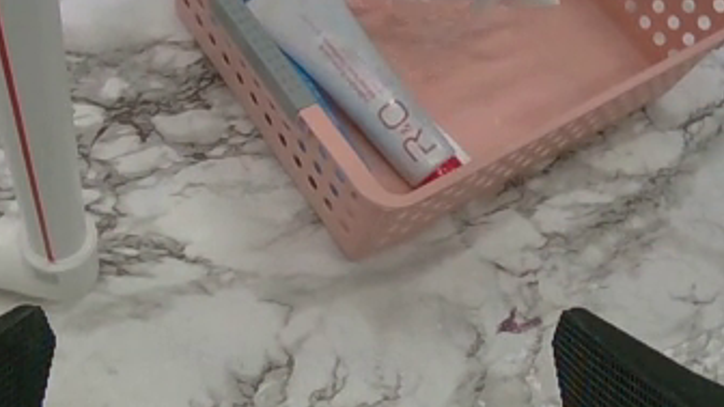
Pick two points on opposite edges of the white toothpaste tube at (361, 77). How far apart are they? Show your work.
True size: about 3.6 cm
Edges: (332, 100), (383, 60)
Size in pixels = sqrt((383 - 332)^2 + (100 - 60)^2) = 65 px
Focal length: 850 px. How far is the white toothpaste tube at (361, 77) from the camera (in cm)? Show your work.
Depth = focal length * true size / size in pixels = 850 * 3.6 / 65 = 47.1 cm
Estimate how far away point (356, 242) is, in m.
0.43
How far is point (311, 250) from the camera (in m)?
0.45
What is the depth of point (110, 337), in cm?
40.4
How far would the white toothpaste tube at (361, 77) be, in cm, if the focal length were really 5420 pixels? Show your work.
Depth = focal length * true size / size in pixels = 5420 * 3.6 / 65 = 300.2 cm
